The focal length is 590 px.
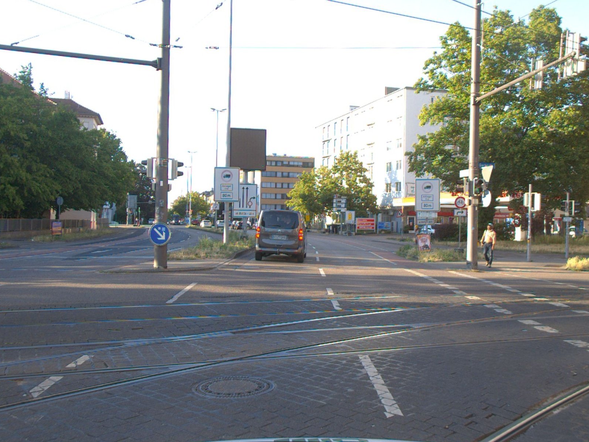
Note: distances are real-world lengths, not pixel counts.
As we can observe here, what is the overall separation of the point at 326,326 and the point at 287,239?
12.6 m

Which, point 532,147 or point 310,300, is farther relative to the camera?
point 532,147

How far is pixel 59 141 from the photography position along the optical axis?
47.3 metres

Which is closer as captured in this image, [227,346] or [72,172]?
[227,346]

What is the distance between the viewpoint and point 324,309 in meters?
10.9

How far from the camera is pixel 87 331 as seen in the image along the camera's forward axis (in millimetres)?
8296

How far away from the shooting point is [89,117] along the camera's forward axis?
6822 centimetres

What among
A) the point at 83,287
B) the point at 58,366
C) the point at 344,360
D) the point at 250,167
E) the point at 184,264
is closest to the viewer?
the point at 58,366

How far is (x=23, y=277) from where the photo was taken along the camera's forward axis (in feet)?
51.8

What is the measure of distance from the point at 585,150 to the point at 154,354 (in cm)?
3472

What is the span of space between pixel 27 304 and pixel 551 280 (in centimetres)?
1488

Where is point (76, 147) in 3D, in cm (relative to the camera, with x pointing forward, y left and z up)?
(4375, 1609, 518)

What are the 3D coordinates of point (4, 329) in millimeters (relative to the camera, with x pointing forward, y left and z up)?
(8464, 4143, -1480)

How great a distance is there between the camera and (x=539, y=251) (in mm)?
36825

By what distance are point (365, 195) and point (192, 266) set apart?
60.9 metres

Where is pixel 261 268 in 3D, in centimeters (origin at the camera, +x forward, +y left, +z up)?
(1970, 110, -149)

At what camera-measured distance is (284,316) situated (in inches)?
393

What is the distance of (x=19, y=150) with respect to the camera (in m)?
46.1

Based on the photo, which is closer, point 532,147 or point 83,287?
point 83,287

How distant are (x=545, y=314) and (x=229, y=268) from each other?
10.6 metres

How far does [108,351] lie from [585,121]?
3597cm

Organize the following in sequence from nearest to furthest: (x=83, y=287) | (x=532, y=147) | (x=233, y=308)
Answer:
(x=233, y=308)
(x=83, y=287)
(x=532, y=147)

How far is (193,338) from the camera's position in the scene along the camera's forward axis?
26.4ft
